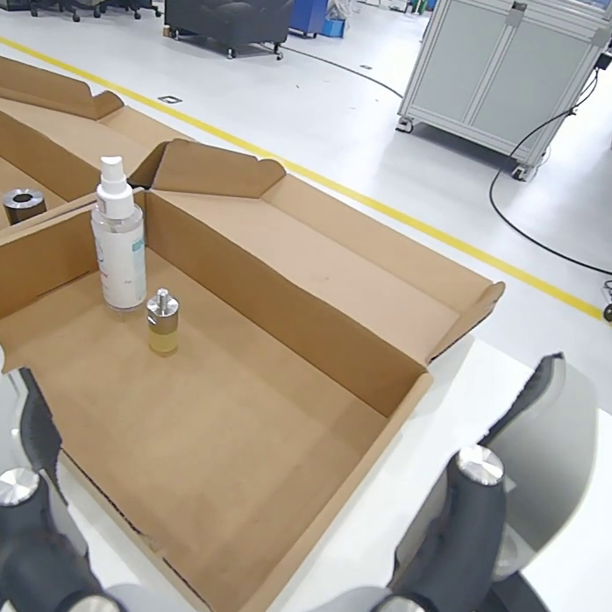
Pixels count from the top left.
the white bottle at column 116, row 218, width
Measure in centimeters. ~3.9cm
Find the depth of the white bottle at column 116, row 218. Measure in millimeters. ~328mm
